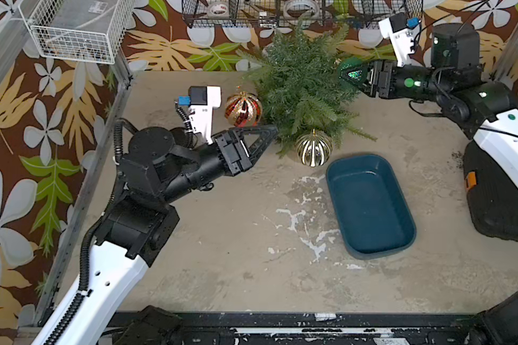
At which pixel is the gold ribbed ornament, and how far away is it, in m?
(313, 149), 0.754 m
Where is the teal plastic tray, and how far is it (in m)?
(375, 218), 0.921 m
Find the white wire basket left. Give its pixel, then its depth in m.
(77, 6), 0.876 m
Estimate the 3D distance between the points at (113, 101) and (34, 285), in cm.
55.9
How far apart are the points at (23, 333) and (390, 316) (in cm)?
75.2
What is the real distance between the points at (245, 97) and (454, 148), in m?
0.63
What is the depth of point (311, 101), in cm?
79.5
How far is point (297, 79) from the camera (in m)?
0.78
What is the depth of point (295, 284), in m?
0.84
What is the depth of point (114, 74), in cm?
122.9
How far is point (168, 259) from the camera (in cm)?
87.5
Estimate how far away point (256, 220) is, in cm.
94.0
